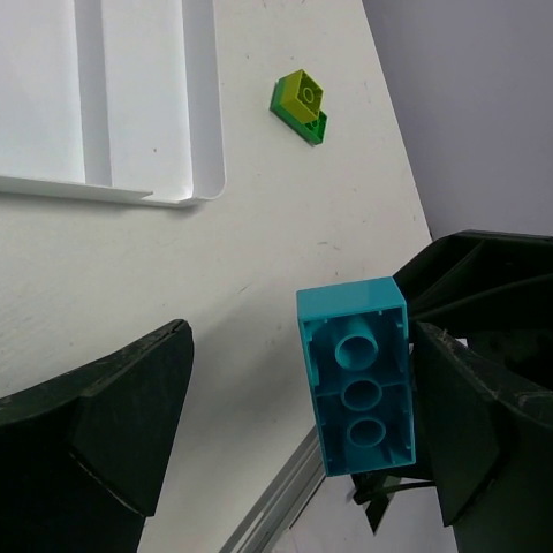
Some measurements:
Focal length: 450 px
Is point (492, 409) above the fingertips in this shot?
No

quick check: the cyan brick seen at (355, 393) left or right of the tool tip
Right

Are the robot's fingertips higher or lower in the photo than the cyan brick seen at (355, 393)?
Higher

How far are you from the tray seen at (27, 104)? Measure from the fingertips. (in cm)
21.8 cm

